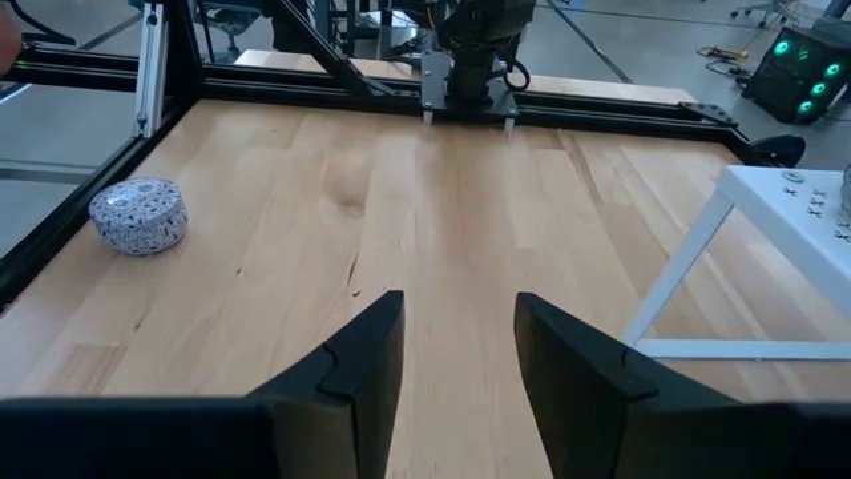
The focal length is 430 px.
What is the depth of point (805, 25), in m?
2.894
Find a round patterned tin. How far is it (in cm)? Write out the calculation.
Position in the image: (137, 210)
Edge pixels: (126, 181), (153, 252)
Size in the image = √((153 − 126)² + (252 − 181)²) = 76 px
Actual size ≈ 6.1 cm
Depth = focal length × actual size / size in the image = 430 × 6.1 / 76 = 34.5 cm
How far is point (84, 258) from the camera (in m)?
0.332
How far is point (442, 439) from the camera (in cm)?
25.6
